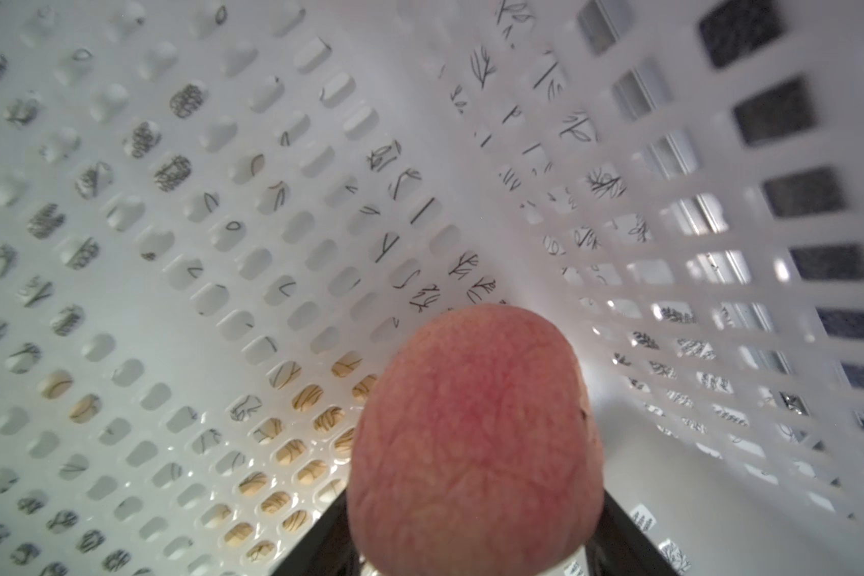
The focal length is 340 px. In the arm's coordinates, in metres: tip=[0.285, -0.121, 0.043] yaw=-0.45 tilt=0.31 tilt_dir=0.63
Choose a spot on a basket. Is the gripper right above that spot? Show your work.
Basket: pixel (188, 212)
Spot straight below the gripper: (459, 444)
Offset right in the picture ≈ -0.076 m
Offset up in the picture ≈ 0.074 m
Picture right, in the arm's axes = (cos(yaw), sin(yaw)) = (cos(-0.45), sin(-0.45)) = (0.900, -0.435)
Picture up, in the arm's axes = (-sin(yaw), cos(yaw)) = (0.435, 0.900)
Move = offset right * picture right + offset up * picture up = -0.076 * (0.900, -0.435) + 0.074 * (0.435, 0.900) = (-0.036, 0.100) m
Goal = tip + move = (0.285, -0.121) + (-0.036, 0.100) = (0.249, -0.021) m
Length of the move = sqrt((-0.036)^2 + 0.100^2) = 0.106 m
Lined up (within 0.02 m)? 0.106 >= 0.02, so no
